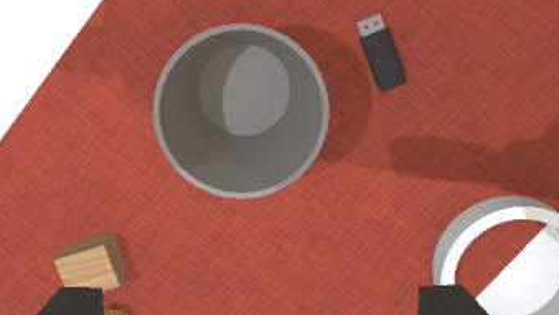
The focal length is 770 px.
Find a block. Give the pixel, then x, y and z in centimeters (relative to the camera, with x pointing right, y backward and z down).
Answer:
[91, 263], at (-11.3, -45.8, 6.3)

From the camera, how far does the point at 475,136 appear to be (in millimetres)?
474

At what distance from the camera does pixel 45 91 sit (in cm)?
46.2

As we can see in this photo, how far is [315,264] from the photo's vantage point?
1.607 ft

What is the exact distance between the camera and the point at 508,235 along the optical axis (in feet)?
1.60

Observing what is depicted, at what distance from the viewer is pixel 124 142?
0.47 meters

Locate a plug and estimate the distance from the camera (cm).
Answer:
(381,53), 45.2 cm

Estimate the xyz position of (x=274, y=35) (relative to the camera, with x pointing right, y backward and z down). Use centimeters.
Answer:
(-0.3, -37.1, -5.8)

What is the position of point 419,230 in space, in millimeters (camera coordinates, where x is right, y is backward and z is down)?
(87, -487, 45)

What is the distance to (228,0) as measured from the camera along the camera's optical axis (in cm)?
45.3

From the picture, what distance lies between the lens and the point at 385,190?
48.0cm

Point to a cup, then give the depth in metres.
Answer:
[241, 111], 0.463 metres

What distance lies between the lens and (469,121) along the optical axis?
1.550ft

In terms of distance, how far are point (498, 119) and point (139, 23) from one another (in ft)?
0.73
